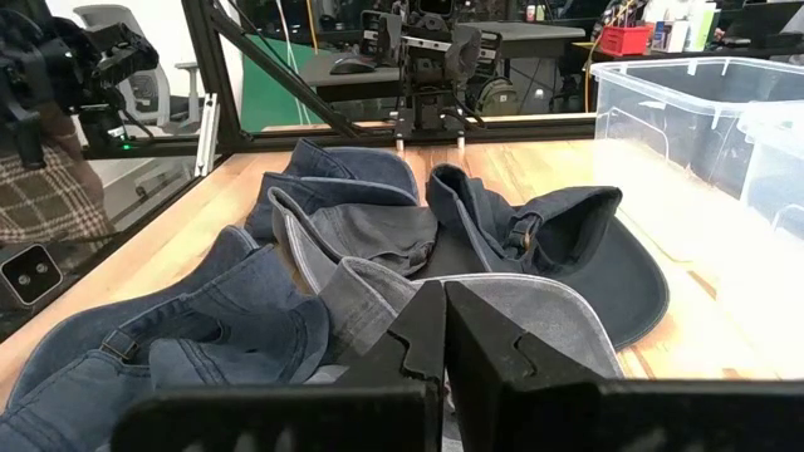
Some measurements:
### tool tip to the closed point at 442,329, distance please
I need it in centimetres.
About 3.4 centimetres.

